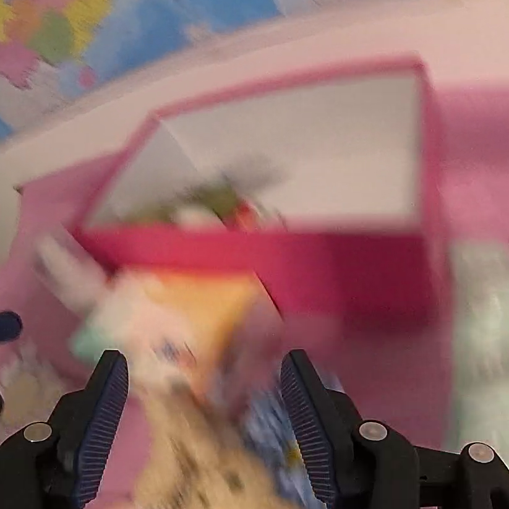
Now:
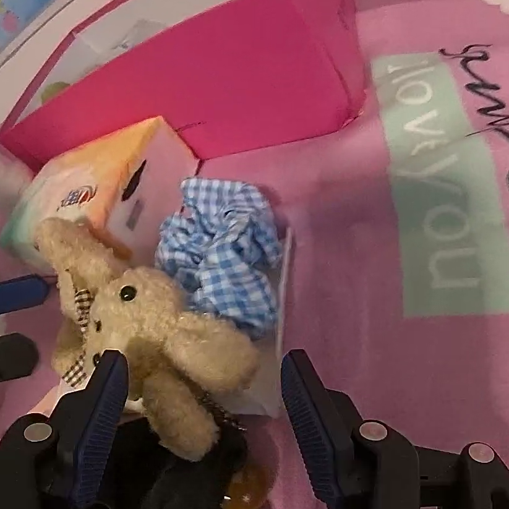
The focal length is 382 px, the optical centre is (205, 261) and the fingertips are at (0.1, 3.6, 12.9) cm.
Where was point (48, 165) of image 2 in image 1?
[128, 279]
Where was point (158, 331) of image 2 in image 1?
out of view
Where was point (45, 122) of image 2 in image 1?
[134, 242]
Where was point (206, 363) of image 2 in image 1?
out of view
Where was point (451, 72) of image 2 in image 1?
out of view
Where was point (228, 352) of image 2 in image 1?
out of view
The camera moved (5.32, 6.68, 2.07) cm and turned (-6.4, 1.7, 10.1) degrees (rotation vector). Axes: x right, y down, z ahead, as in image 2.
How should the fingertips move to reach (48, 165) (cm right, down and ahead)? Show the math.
Same point in image 1: (128, 279)
Lens distortion: too large to triangulate
Depth by eye: about 26.5 cm
Right of the camera: about -11.9 cm
Down from the camera: about -7.3 cm
Offset = (right, down, depth) - fingertips = (-11.9, -7.3, 26.5) - (0.1, 3.6, 12.9) = (-12.0, -10.9, 13.6) cm
Would the fingertips close on that exact spot? no
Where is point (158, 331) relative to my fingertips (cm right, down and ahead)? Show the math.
Same point in image 1: out of view, so can't triangulate
Depth by eye: about 12.8 cm
Right of the camera = (x - centre x) * depth / focal length = (158 - 205) * 12.8 / 382 = -1.6 cm
Down from the camera = (y - centre y) * depth / focal length = (331 - 261) * 12.8 / 382 = 2.3 cm
Offset = (right, down, depth) - fingertips = (-1.6, 2.3, 12.8) - (0.1, 3.6, 12.9) = (-1.7, -1.3, -0.1) cm
Would the fingertips close on that exact spot? maybe
